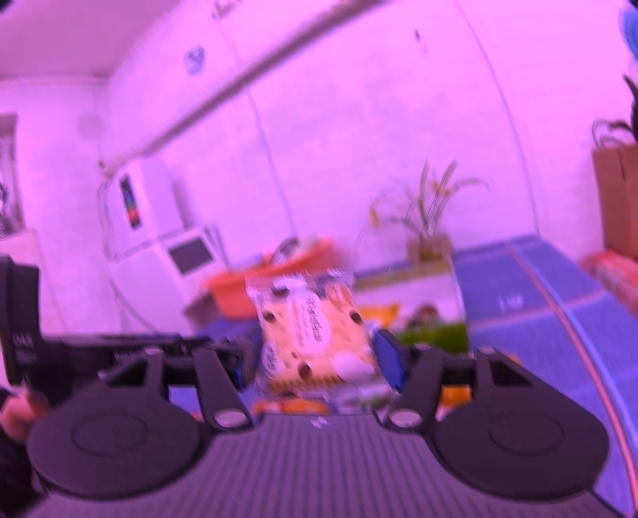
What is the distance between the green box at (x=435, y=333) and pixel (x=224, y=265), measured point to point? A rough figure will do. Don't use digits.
Eight hundred thirty-six millimetres
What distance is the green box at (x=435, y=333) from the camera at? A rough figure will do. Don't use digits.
Two hundred sixty-nine millimetres
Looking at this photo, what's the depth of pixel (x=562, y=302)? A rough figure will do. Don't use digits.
Three hundred six millimetres
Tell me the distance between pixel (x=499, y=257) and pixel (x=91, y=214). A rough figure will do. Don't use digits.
One thousand four hundred forty-four millimetres
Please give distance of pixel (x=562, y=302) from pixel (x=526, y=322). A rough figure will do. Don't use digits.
Seventy-one millimetres
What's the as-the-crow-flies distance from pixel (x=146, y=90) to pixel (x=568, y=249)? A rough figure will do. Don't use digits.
One thousand five hundred eighty-four millimetres
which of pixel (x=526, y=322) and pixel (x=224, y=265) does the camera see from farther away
Pixel (x=224, y=265)
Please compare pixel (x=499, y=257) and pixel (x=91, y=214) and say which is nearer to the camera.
Pixel (x=499, y=257)
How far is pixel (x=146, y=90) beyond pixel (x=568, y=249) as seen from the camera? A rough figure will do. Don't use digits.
Three hundred sixty-one millimetres
